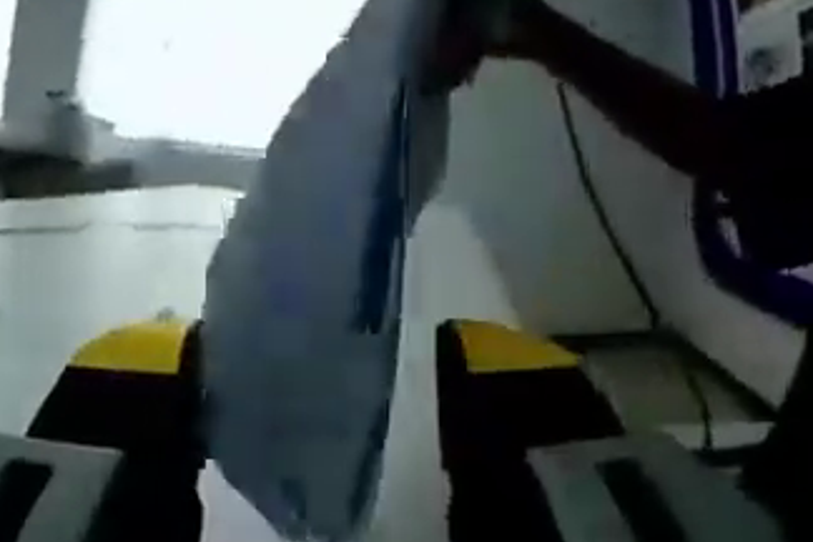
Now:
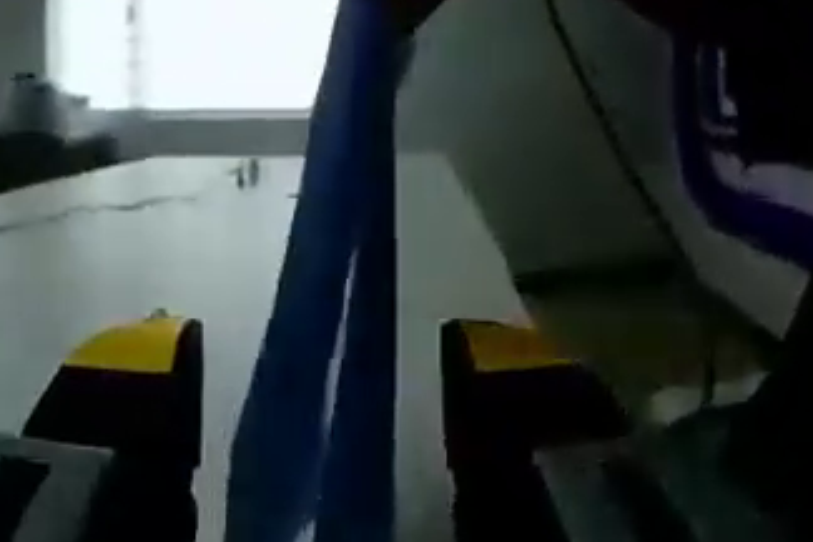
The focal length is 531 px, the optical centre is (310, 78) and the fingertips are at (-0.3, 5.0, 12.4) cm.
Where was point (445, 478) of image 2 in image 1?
[440, 481]
